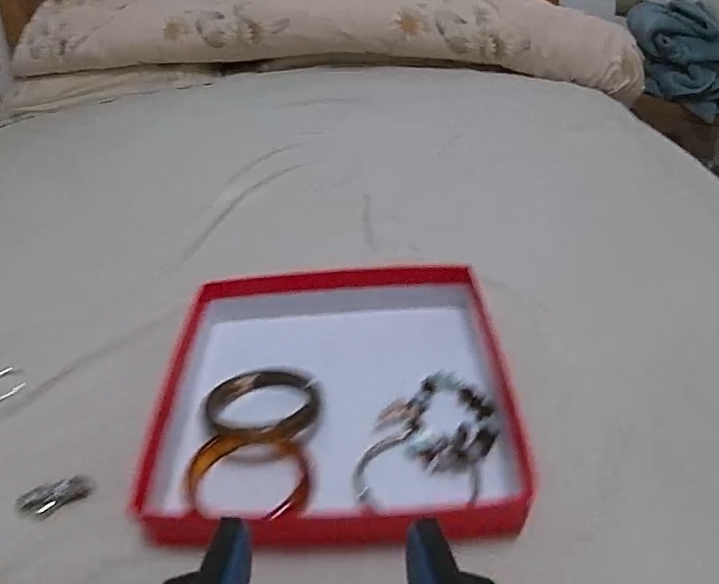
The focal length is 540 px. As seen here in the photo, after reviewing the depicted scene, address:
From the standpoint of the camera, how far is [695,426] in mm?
311

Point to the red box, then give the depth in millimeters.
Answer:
(151,469), 272 millimeters

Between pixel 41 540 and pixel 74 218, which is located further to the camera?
pixel 74 218

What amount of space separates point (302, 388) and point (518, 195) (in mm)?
387

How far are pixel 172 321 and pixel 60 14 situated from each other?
134.1 centimetres

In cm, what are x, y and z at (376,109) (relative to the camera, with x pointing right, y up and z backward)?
(3.3, 32.5, -91.2)

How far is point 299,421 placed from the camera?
0.989 ft

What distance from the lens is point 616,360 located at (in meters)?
0.37

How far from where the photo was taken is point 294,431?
30.0 centimetres

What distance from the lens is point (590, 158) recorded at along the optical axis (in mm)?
728

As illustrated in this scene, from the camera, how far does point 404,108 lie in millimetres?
911

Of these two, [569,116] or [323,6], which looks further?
[323,6]

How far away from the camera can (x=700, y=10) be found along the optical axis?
1207mm

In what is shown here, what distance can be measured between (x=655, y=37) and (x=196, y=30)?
1.26 meters

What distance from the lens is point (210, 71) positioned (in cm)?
124.6

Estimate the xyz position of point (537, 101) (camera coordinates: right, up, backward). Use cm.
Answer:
(35.0, 38.9, -97.6)

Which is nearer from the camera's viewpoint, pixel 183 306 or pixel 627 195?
pixel 183 306

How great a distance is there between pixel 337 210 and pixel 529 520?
0.39 metres
